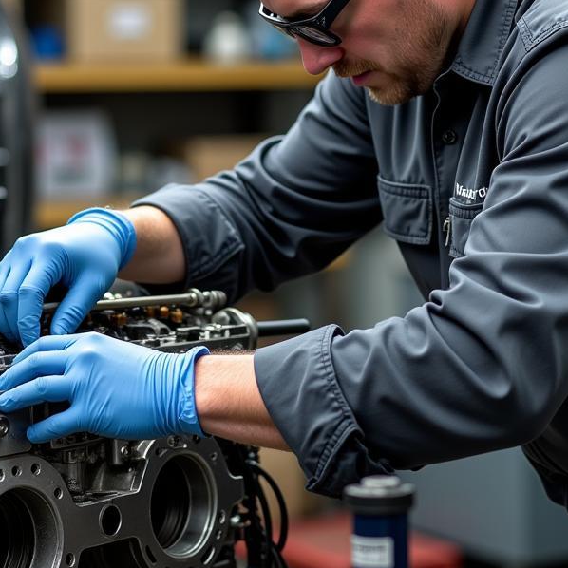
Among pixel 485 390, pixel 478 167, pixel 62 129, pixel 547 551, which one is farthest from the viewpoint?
pixel 62 129

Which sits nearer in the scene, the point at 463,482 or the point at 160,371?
the point at 160,371

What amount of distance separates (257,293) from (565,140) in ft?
11.8

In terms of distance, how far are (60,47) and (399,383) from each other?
3608 millimetres

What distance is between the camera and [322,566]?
4243 millimetres

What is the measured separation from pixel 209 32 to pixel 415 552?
2.08 meters

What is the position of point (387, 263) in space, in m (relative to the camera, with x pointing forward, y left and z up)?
(4.80, -0.34, 0.07)

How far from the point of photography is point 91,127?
16.2ft

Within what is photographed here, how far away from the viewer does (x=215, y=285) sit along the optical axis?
2.06 metres

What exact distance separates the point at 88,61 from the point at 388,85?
10.1 ft

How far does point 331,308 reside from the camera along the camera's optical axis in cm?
511

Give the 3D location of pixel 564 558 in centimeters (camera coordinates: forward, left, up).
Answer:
(417, -79, -77)

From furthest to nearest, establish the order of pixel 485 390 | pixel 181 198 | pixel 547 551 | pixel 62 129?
pixel 62 129
pixel 547 551
pixel 181 198
pixel 485 390

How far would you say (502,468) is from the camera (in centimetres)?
410

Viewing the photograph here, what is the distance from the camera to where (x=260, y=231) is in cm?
211

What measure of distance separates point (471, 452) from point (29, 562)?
1.54 ft

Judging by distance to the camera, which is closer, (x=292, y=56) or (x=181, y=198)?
(x=181, y=198)

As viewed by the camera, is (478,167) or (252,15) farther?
(252,15)

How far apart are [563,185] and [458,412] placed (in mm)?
238

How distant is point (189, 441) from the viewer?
1.67 m

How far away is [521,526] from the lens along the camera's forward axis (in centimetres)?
410

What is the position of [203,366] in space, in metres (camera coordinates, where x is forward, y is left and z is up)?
(1.52, 0.08, -0.08)

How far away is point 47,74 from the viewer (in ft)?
15.0
